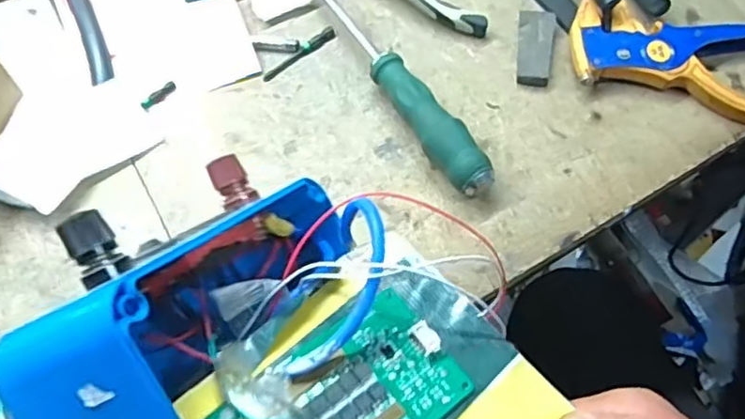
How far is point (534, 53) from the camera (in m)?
0.477
